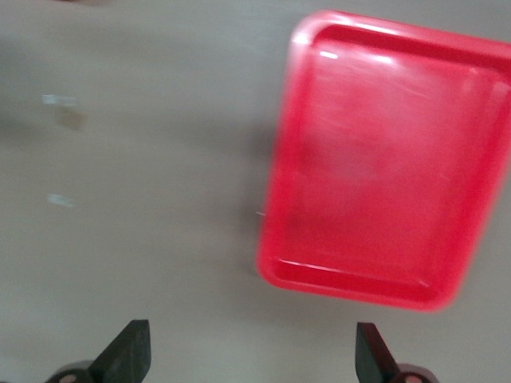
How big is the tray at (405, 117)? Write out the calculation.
Actual size ≈ 33.0 cm
Edges: (377, 302), (422, 28)
Size in the image = √((422 - 377)² + (302 - 28)²) = 278 px
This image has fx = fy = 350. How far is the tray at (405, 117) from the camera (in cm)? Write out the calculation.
Depth = focal length × actual size / size in the image = 350 × 33.0 / 278 = 41.5 cm
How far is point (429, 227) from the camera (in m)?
0.458
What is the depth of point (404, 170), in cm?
43.4
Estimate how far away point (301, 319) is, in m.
0.516
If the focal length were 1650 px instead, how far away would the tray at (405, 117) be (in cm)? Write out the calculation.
Depth = focal length × actual size / size in the image = 1650 × 33.0 / 278 = 195.9 cm
